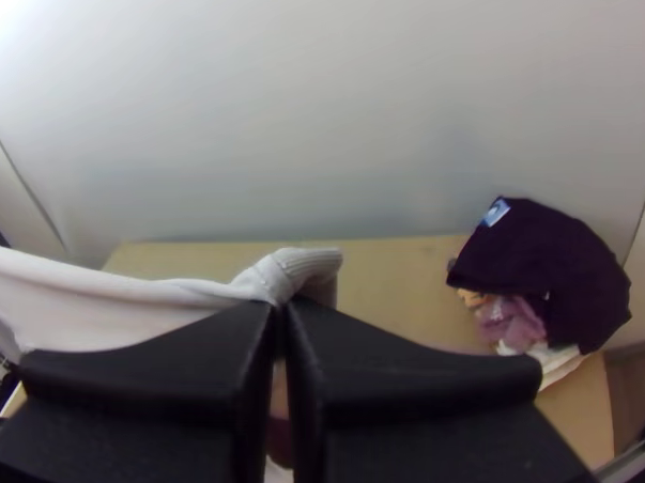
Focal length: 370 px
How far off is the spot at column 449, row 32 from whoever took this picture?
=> approximately 525mm
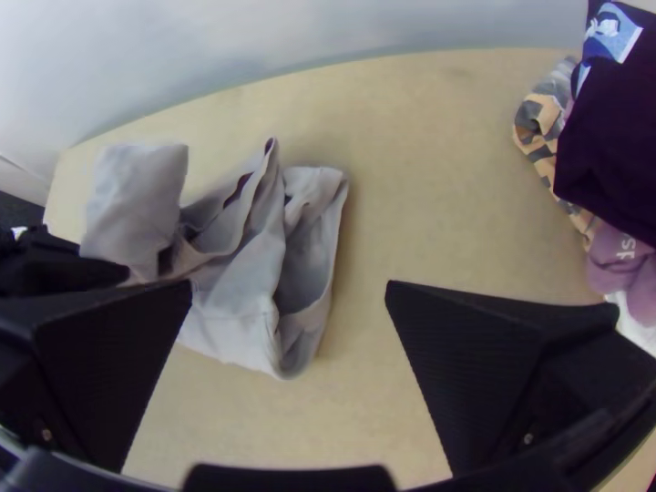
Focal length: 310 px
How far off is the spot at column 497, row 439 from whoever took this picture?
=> approximately 54mm
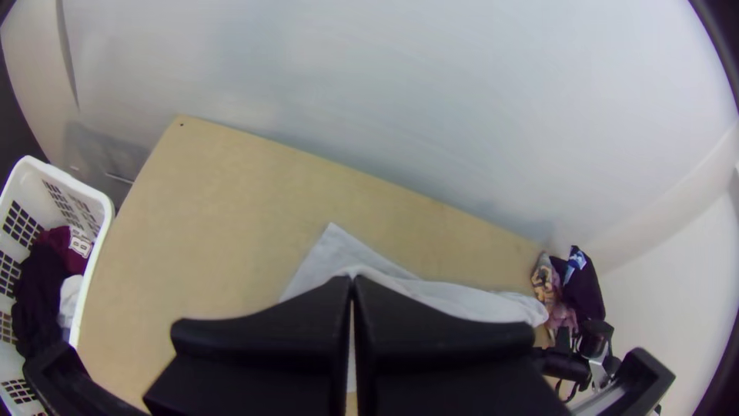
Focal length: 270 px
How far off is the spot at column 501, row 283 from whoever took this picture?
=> approximately 557mm
